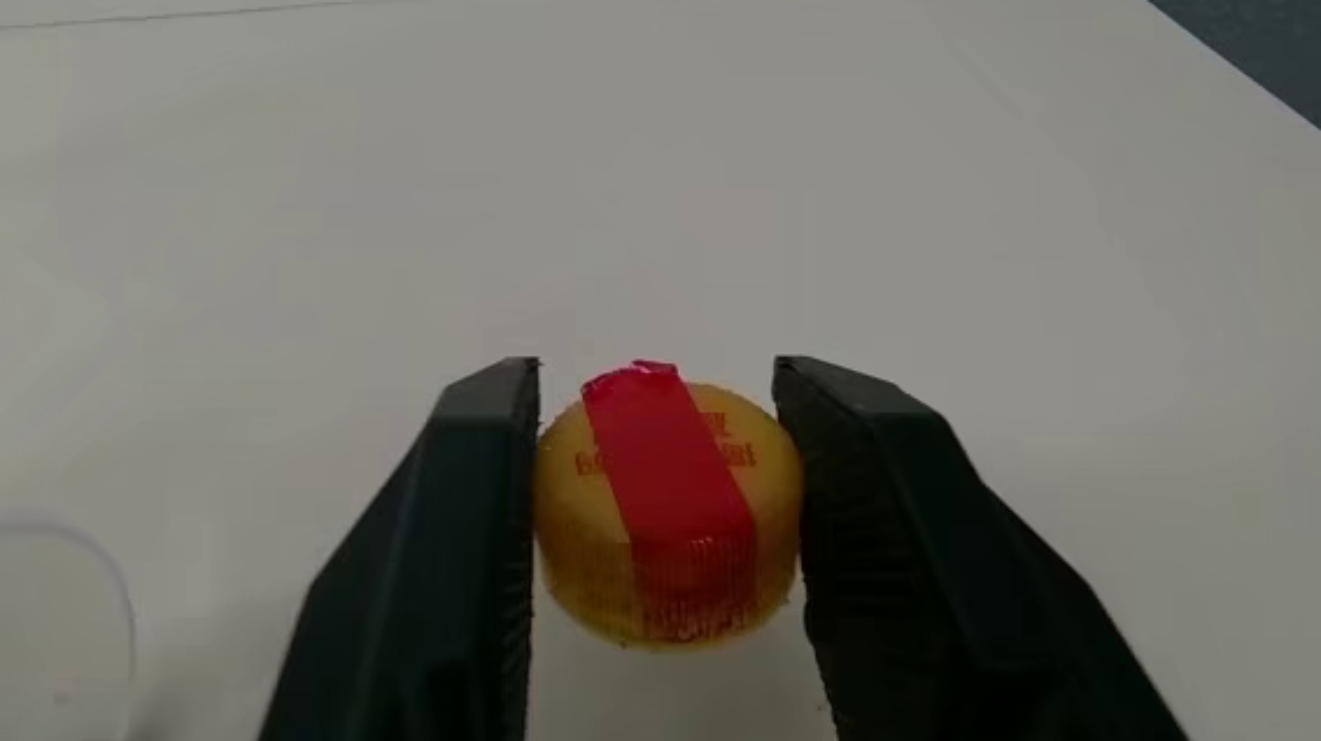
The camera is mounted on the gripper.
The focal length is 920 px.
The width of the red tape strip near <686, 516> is 1.0 cm.
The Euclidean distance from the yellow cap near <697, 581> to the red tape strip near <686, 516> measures 0.6 cm.
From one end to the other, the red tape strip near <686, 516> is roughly 2.7 cm.
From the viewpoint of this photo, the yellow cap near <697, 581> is 7.7 cm away.
